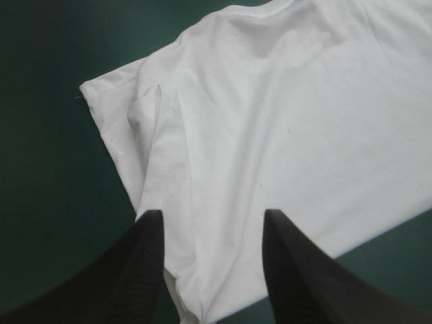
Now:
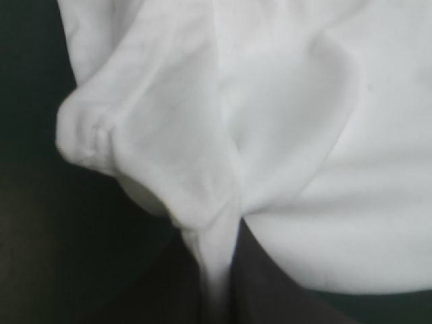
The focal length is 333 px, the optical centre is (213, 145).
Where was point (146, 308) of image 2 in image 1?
on the gripper
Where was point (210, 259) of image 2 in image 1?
moved
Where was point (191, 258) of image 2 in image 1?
on the gripper
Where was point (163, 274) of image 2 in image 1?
on the gripper
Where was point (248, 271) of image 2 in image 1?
on the gripper
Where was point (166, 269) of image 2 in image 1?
on the gripper
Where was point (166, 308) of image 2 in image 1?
on the gripper
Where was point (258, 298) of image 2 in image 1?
on the gripper
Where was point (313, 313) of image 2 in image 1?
on the gripper
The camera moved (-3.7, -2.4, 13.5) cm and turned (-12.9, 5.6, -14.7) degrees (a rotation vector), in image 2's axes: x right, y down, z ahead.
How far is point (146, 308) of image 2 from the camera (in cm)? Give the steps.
Same point in image 1: it moves with the camera, so can't triangulate
Depth: about 6.3 cm
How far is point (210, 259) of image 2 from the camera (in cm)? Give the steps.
Same point in image 1: it moved, so can't triangulate
Depth: about 8.8 cm
